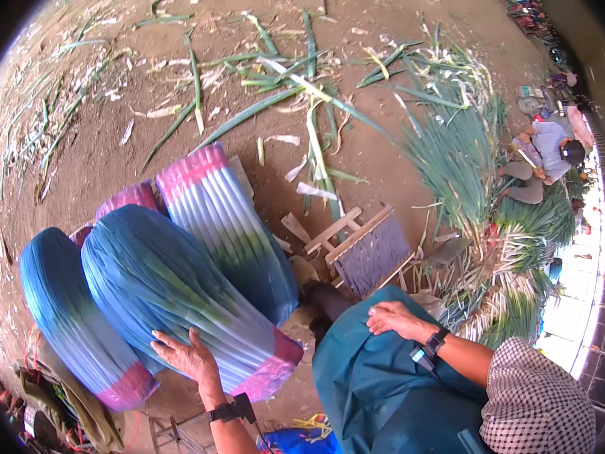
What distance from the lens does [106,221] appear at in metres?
0.367

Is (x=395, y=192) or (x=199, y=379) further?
(x=395, y=192)

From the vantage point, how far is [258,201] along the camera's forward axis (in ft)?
3.041

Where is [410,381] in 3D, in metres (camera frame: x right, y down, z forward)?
(0.242, 0.348, 0.400)

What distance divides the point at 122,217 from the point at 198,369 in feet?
1.180

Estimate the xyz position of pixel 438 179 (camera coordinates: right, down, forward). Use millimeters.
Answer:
(756, -272, 1121)

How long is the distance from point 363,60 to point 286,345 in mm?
1409

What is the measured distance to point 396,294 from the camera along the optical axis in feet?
2.076

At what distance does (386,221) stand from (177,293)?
721 millimetres

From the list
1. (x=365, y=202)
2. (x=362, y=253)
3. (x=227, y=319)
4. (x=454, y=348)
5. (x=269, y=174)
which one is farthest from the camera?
(x=365, y=202)

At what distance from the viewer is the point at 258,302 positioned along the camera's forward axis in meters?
0.708

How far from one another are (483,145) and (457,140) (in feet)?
0.743

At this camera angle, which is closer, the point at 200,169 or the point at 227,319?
the point at 227,319

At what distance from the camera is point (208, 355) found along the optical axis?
40.7cm

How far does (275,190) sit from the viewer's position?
3.113ft

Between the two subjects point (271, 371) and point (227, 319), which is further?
point (271, 371)

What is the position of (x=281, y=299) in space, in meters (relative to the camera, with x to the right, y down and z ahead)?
(-0.071, 0.235, 0.735)

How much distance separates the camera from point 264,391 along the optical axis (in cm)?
56.6

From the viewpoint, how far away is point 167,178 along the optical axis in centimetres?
66.9

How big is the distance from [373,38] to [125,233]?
1.608 m

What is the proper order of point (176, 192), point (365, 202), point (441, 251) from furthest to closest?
point (441, 251) → point (365, 202) → point (176, 192)

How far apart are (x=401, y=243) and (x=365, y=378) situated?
0.561 meters

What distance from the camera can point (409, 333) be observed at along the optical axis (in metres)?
0.439
